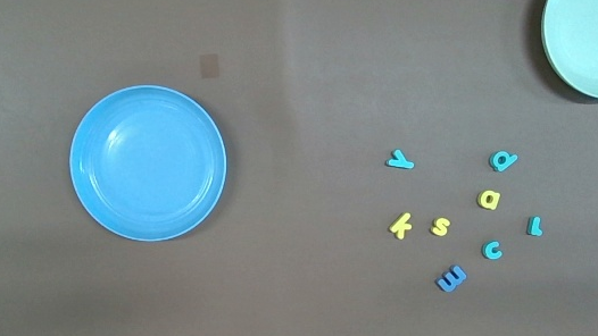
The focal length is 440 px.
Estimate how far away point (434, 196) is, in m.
0.602
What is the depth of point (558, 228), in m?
0.613
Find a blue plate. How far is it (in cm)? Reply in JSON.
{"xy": [148, 153], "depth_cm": 57.7}
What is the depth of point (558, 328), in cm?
63.0
